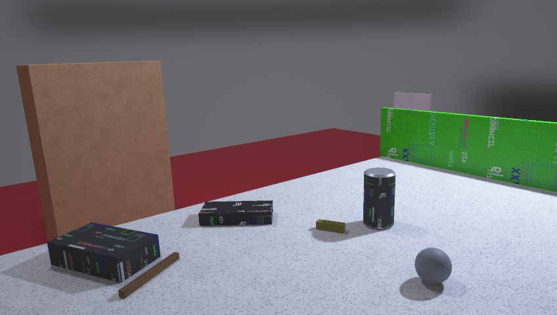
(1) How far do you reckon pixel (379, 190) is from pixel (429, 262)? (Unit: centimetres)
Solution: 23
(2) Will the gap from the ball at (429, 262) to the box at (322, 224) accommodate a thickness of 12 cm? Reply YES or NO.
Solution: YES.
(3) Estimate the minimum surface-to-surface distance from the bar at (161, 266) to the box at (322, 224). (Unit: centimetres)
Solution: 29
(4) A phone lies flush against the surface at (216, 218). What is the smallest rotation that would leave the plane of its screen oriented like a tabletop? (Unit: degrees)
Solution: 90
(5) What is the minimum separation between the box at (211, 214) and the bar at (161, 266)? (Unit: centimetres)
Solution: 15
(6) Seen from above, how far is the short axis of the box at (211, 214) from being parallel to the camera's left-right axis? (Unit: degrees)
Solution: 88
